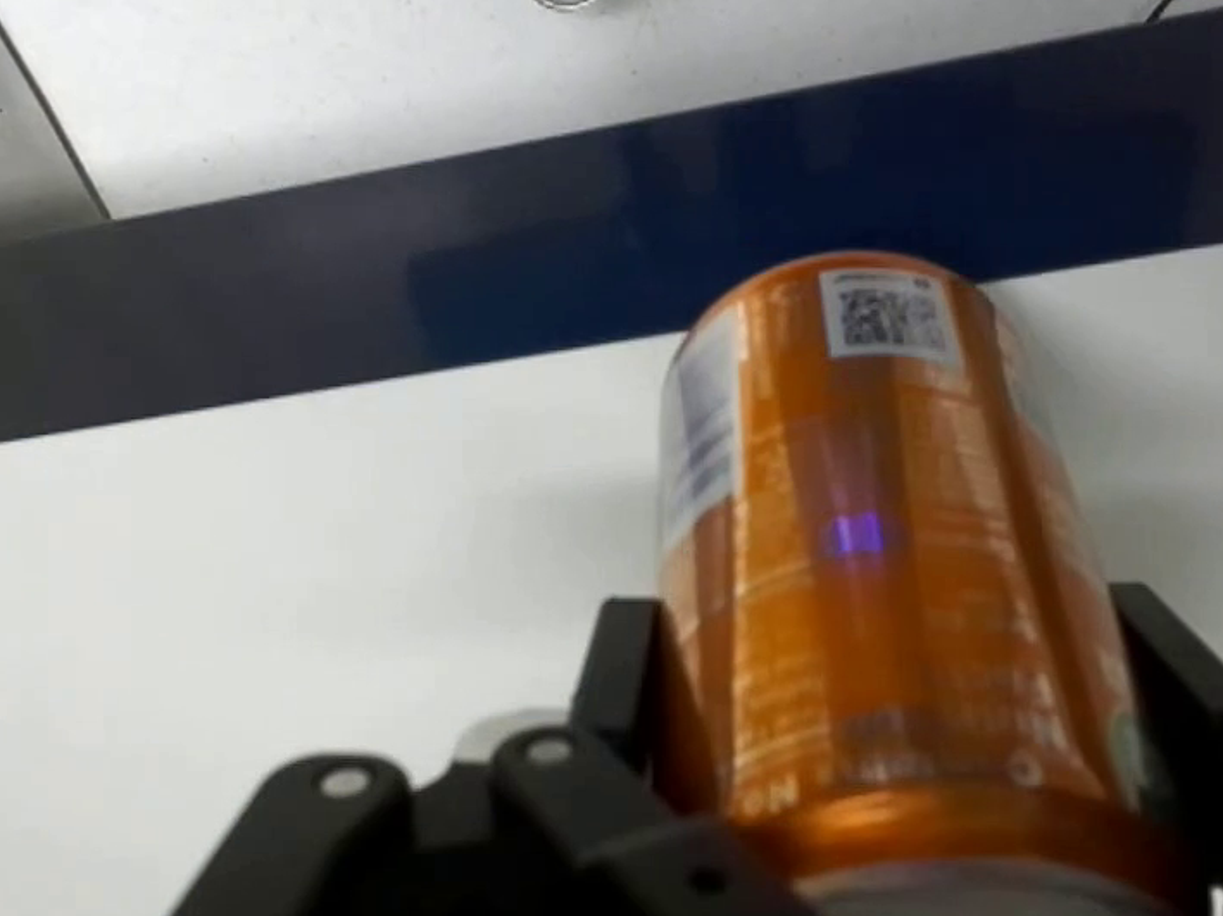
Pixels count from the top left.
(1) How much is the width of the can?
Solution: 52mm
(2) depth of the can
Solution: 146mm
